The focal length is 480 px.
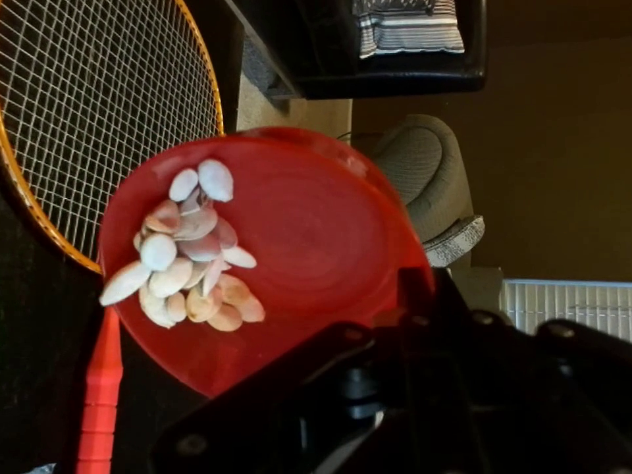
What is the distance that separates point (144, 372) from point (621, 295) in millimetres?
2444

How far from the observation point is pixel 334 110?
8.378 feet

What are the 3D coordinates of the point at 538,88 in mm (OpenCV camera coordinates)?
(1134, -758, 2419)

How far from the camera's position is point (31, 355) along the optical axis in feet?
1.128

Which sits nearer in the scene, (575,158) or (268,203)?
(268,203)

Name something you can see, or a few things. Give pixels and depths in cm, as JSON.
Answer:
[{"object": "pink bowl", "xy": [310, 224], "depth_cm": 18.7}]

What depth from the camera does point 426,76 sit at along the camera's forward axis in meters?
1.571

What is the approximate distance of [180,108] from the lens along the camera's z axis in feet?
1.666

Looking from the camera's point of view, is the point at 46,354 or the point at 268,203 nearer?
the point at 268,203

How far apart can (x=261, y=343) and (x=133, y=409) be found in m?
0.294

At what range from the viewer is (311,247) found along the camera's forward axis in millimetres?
194

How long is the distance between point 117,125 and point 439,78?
4.446 feet

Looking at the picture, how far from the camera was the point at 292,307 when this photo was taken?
8.27 inches

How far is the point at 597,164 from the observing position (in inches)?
91.23

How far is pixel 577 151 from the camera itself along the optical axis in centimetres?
234.6

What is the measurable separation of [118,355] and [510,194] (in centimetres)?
235.3

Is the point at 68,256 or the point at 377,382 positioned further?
the point at 68,256

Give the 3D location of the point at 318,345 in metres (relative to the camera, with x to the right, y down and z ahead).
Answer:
(0.001, 0.026, 0.115)
